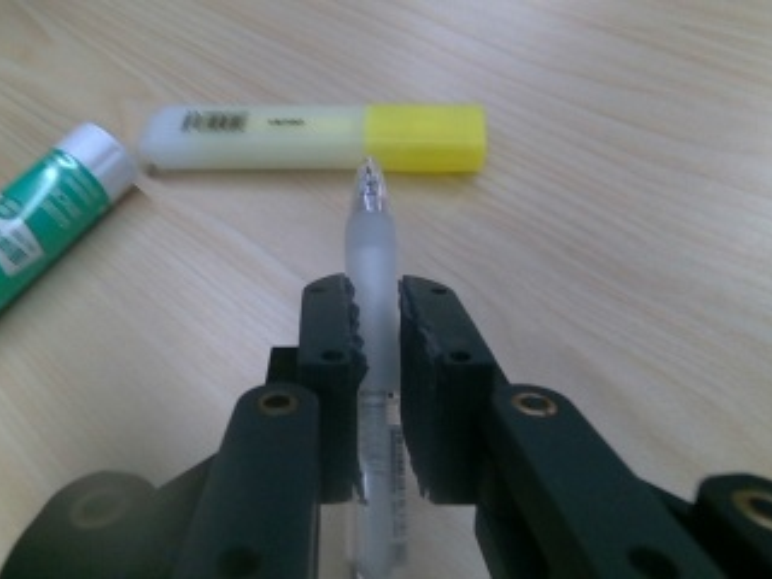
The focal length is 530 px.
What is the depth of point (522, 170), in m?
0.182
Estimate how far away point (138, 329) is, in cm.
15.9
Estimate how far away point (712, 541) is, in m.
0.053
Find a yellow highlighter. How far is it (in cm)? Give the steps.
Pixel: (418, 138)
Endpoints: (143, 138), (486, 138)
Apparent size = 486 − 143 = 343 px
Actual size ≈ 11.8 cm
Depth = focal length × actual size ÷ apparent size = 530 × 11.8 ÷ 343 = 18.2 cm
